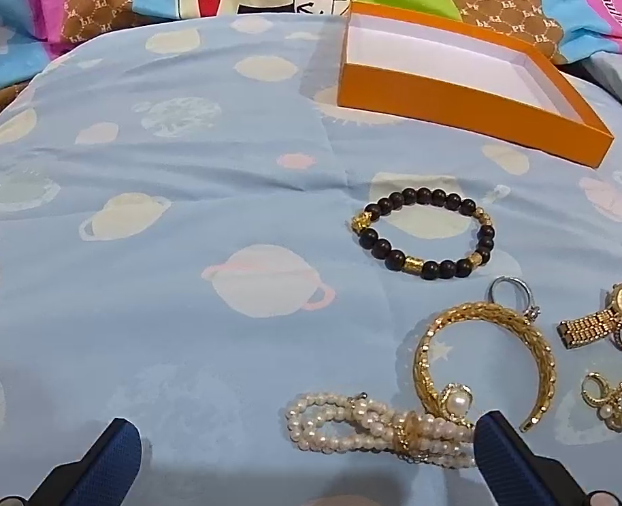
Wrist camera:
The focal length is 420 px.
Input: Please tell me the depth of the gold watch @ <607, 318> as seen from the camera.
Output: 164 millimeters
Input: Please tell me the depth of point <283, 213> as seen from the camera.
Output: 193 millimeters
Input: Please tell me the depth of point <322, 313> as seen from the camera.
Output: 158 millimeters
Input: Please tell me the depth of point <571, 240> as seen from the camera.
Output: 201 millimeters
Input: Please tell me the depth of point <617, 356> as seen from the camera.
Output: 152 millimeters
